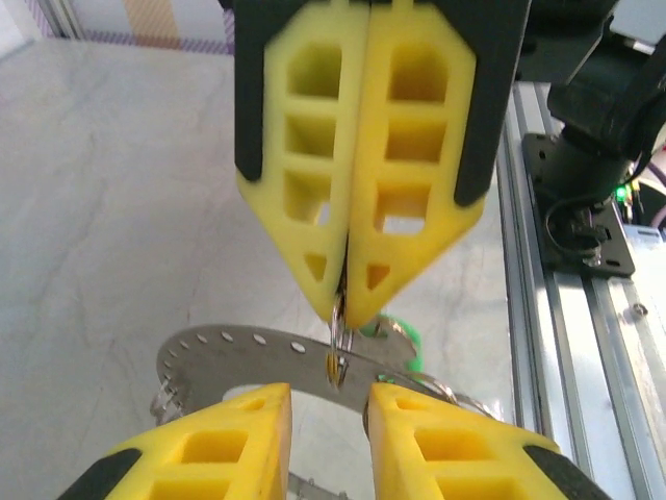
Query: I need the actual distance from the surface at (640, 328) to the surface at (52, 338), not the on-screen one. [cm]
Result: 43.2 cm
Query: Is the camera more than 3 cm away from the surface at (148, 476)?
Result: yes
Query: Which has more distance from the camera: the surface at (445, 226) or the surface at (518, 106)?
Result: the surface at (518, 106)
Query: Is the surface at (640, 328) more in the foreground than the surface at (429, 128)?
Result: no
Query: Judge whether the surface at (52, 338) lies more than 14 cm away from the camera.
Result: yes
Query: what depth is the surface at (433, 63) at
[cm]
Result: 7.2 cm
